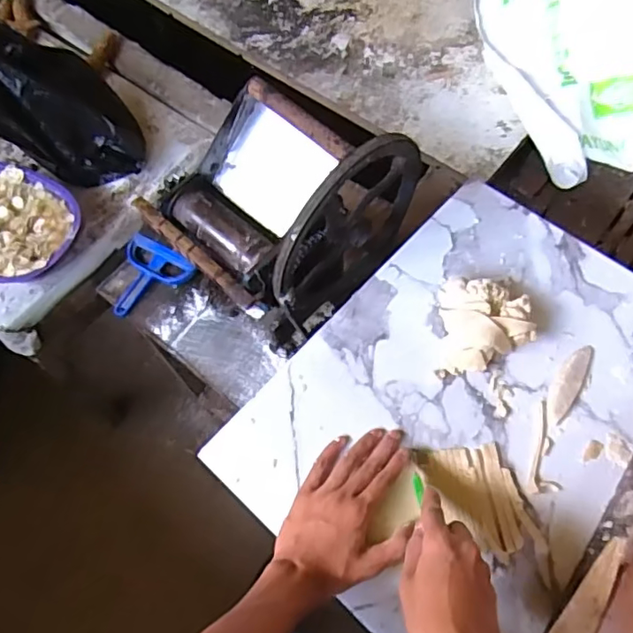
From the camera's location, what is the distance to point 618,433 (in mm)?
593

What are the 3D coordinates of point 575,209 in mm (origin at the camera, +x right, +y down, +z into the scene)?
(542, -224, 1184)

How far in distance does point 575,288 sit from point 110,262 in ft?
2.638

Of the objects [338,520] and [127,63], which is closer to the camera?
[338,520]

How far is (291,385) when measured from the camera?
25.11 inches

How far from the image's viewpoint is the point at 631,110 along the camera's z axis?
980 mm

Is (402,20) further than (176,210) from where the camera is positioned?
Yes

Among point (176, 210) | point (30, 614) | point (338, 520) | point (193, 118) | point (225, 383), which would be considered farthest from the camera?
point (30, 614)

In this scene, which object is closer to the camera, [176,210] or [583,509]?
[583,509]

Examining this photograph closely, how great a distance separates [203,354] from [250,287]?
0.865 ft

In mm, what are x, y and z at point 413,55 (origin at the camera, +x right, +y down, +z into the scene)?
(199, -536, 1164)

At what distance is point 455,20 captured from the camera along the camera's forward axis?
1204 mm

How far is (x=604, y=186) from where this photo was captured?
117.9cm

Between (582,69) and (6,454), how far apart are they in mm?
1671

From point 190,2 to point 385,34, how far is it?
0.448 meters

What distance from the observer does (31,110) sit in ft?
3.173

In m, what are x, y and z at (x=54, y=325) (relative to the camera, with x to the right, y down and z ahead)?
(-0.488, 0.017, 1.055)

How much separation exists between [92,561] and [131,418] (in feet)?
1.520

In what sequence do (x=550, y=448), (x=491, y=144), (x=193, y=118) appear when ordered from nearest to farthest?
1. (x=550, y=448)
2. (x=491, y=144)
3. (x=193, y=118)

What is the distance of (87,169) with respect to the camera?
1.062 meters

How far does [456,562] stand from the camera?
0.439 metres

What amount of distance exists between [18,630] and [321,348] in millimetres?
1445

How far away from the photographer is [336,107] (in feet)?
3.656
